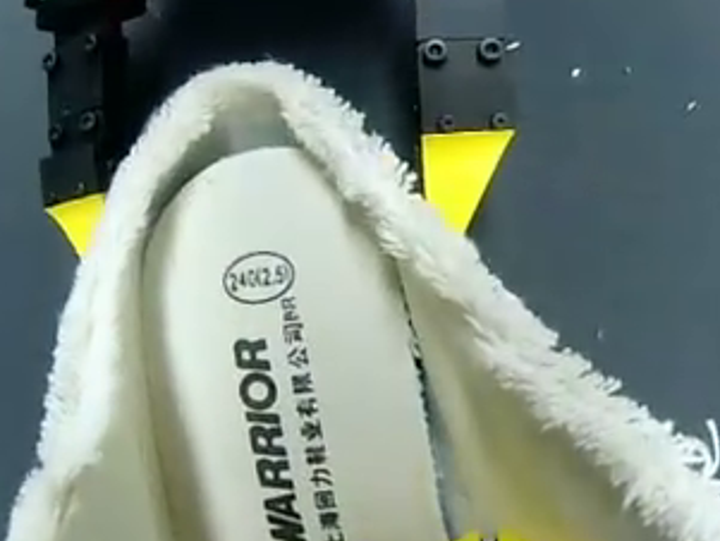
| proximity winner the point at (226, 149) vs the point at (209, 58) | The point at (226, 149) |
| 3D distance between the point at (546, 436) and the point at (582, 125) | 10.6 cm |
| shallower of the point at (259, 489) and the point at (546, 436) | The point at (546, 436) |
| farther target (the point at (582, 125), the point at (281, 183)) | The point at (582, 125) |
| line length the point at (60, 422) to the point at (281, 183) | 6.9 cm |
